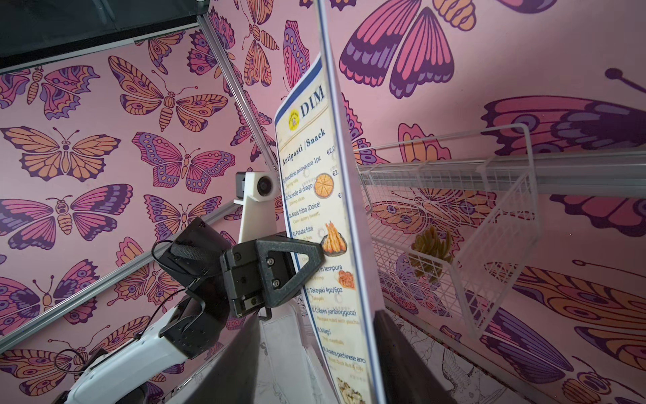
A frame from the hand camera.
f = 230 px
the point at (174, 158) behind the point at (131, 345) (depth) - 44.0 cm.
camera range to the point at (335, 299) - 20.0 cm.
the point at (220, 196) distance from the point at (418, 377) - 85.8 cm.
